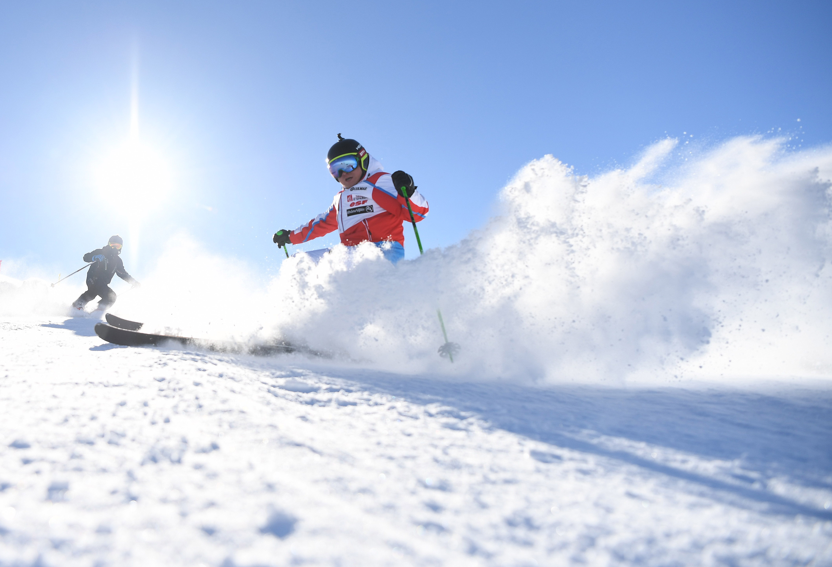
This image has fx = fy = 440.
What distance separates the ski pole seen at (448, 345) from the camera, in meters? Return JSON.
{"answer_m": 2.37}

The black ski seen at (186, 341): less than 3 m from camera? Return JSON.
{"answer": true}

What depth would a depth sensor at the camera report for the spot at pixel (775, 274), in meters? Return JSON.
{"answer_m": 2.25}

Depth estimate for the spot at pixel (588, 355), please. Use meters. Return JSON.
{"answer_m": 2.25}

